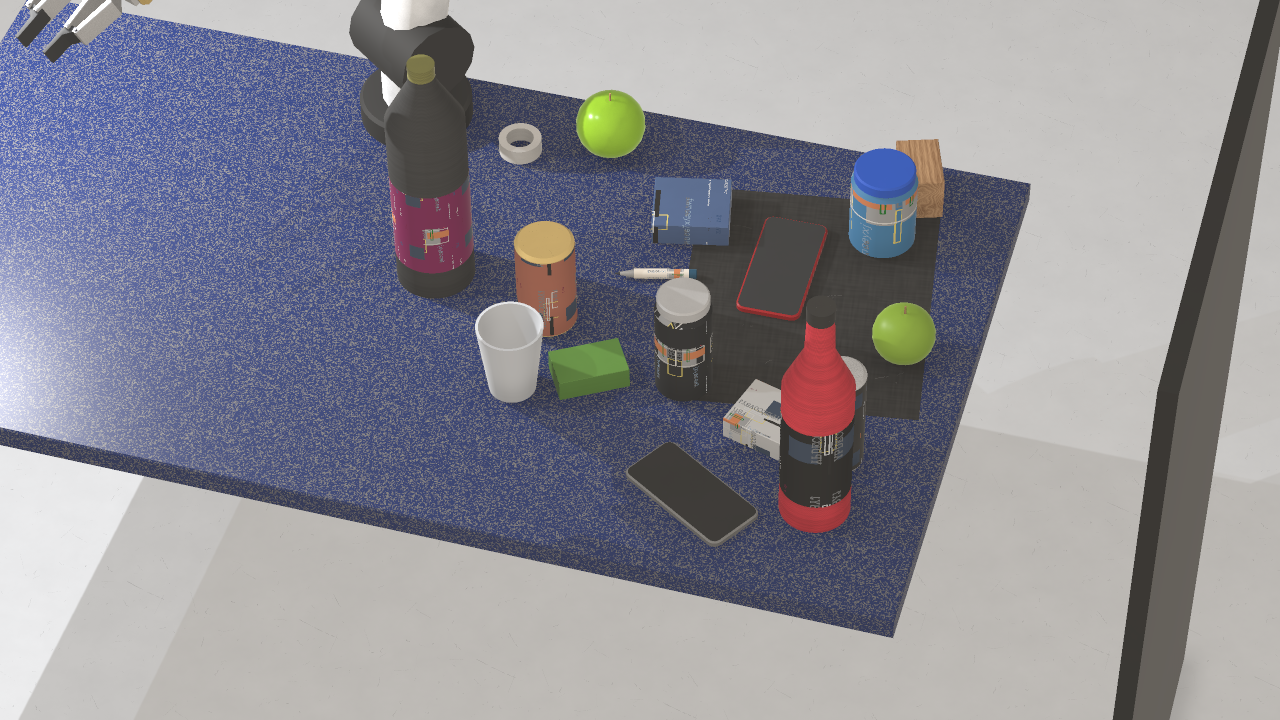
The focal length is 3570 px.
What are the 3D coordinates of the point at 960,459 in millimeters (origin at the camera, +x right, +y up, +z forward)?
(438, -136, 4872)

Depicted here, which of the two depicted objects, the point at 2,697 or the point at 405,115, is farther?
the point at 2,697

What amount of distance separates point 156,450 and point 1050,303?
167.3cm

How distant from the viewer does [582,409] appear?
386.1 cm

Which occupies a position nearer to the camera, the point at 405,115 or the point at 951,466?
the point at 405,115

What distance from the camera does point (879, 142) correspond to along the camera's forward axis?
5.308m

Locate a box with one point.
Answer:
(691, 211)

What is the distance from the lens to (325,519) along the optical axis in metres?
4.812

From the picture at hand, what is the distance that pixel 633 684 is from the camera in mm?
4611

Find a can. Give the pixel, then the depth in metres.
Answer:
(547, 274), 3.860 metres

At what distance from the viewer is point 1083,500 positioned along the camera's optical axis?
189.67 inches

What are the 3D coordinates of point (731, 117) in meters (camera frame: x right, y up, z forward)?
(0.137, 0.364, 5.349)

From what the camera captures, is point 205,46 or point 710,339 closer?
point 710,339

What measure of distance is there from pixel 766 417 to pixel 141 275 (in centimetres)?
74.1

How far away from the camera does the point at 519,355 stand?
3.804m

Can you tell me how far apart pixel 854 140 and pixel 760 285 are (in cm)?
137.1

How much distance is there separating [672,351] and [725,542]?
0.221 metres

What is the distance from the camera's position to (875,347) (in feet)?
12.756

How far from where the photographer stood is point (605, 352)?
3883 mm
